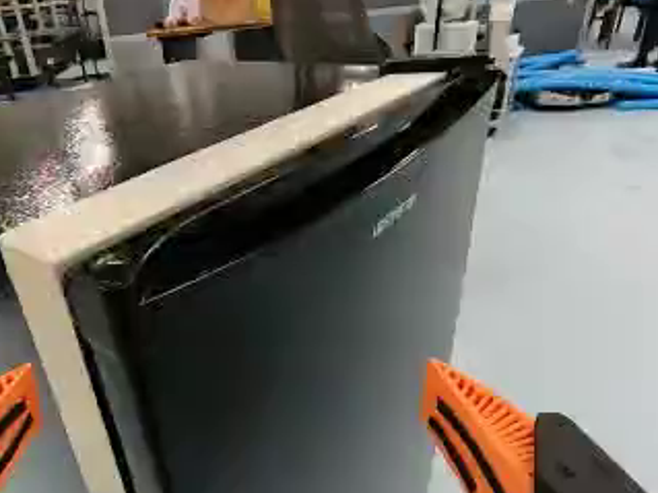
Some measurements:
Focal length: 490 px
Determine the distance from the surface at (x=186, y=36) to the surface at (x=172, y=178). Answer in centimetres.
=> ~302 centimetres
Determine the distance from the surface at (x=609, y=425) to the surface at (x=481, y=1). Answer in centimetres.
=> ~283 centimetres
Determine the distance from the surface at (x=588, y=112) to the surface at (x=362, y=219). Answer in centimetres.
=> ~363 centimetres
Figure out whether the surface at (x=172, y=178) or the surface at (x=186, y=36) is nearer the camera.
=> the surface at (x=172, y=178)
Find the difference in distance from the camera, the surface at (x=588, y=112) versus the surface at (x=609, y=425). Answer in centimetres.
=> ~234 centimetres
Which is further into the scene, the surface at (x=471, y=405) or the surface at (x=481, y=1)?
=> the surface at (x=481, y=1)
How much distance separates the camera from the surface at (x=362, y=219) (centimetres)?
=> ~32 centimetres
